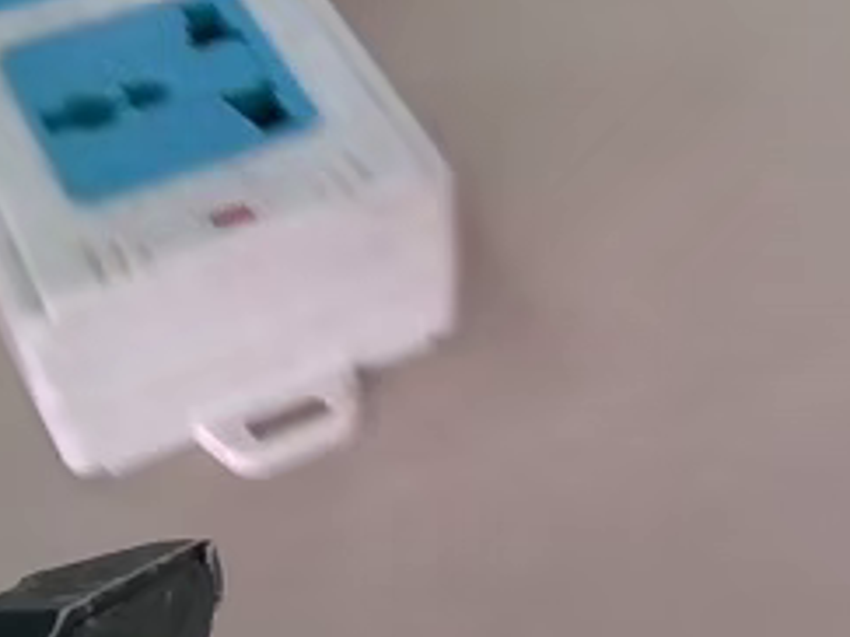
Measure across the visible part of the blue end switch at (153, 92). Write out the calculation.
Physical size ≈ 3.4 cm
Opposite edges: (35, 132), (274, 53)
Size in the image = √((274 − 35)² + (132 − 53)²) = 252 px
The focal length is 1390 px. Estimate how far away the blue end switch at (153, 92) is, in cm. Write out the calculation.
Distance = focal length × physical size ÷ size in the image = 1390 × 3.4 ÷ 252 = 18.8 cm
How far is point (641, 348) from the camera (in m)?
0.215
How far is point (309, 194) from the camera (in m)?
0.179
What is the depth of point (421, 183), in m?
0.184
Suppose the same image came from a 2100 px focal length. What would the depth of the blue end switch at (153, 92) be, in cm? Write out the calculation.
Distance = focal length × physical size ÷ size in the image = 2100 × 3.4 ÷ 252 = 28.3 cm
